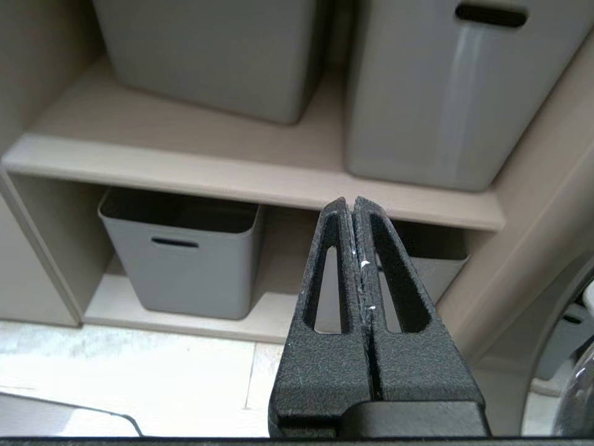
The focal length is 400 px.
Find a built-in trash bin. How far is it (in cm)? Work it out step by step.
Location: (185, 239)
Opposite edges: (114, 246), (256, 263)
Size in the image = √((256 − 114)² + (263 − 246)²) = 143 px
Physical size ≈ 24.5 cm
Depth = focal length × physical size / size in the image = 400 × 24.5 / 143 = 68.5 cm
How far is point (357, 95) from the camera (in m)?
0.52
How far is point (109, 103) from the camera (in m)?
0.66
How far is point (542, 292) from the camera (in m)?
0.52
